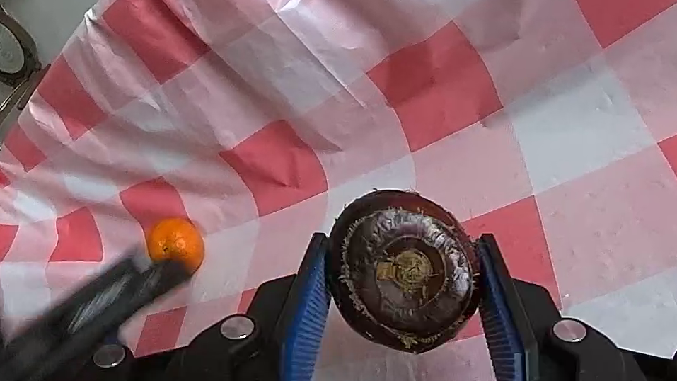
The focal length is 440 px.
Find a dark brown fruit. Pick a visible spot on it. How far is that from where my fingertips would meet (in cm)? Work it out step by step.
Where the fingertips would meet: pixel (406, 259), depth ≈ 12.9 cm
Dark brown fruit: pixel (401, 268), depth ≈ 9.9 cm
Forward = object depth - fingertip depth = 9.9 - 12.9 = -3.0 cm
Right of the fingertips ≈ -0.1 cm
Down from the fingertips ≈ -0.6 cm
Straight-line distance = √(forward² + right² + down²) = √((-3.0)² + (-0.1)² + (-0.6)²) = 3.1 cm
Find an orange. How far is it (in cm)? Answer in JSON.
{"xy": [177, 239], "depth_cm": 25.6}
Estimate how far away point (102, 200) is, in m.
0.286
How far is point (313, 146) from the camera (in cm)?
25.5
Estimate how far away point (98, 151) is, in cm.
25.9
